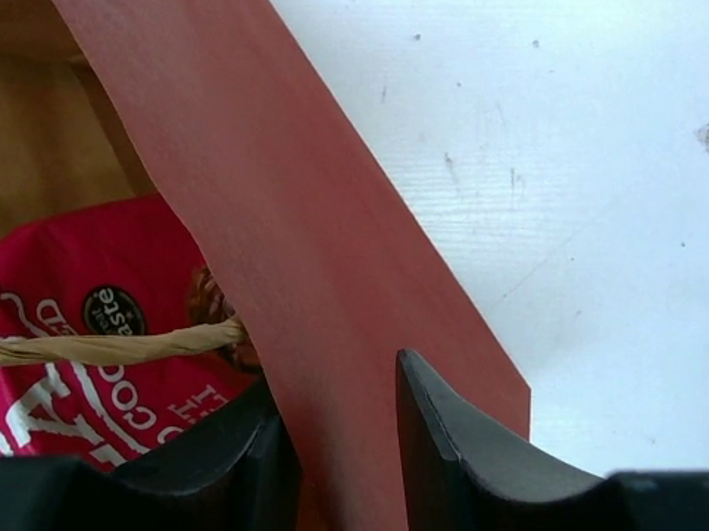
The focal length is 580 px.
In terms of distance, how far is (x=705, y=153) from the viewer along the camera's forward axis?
0.37 m

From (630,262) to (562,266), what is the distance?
0.04 m

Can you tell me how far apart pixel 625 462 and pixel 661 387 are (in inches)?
2.15

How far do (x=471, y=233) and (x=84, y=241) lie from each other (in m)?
0.23

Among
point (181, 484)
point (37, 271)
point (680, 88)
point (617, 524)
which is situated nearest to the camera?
point (617, 524)

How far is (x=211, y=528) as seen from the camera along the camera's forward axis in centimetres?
5.3

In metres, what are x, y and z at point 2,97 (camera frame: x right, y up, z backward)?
(-0.167, 0.079, -0.276)

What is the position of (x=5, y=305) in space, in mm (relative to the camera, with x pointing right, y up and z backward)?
(-130, -15, -214)

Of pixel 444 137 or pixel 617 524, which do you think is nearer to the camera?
pixel 617 524

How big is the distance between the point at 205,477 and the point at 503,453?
4.0cm

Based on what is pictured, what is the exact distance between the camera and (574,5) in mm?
372

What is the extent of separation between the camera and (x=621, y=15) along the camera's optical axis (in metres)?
0.37

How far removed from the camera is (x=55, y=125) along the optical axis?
297 mm

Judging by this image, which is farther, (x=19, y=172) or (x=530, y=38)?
(x=530, y=38)

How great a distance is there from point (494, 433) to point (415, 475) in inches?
0.87

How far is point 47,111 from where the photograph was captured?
0.30m

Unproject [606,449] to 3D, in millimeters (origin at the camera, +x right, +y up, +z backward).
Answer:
(167, -122, -374)

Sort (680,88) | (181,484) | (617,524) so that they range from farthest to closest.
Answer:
(680,88), (181,484), (617,524)

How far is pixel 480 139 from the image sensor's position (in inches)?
14.83

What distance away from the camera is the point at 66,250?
25.0cm

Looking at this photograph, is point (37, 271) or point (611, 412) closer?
point (37, 271)

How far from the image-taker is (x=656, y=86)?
1.212 ft

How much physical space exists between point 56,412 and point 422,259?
8.85 inches
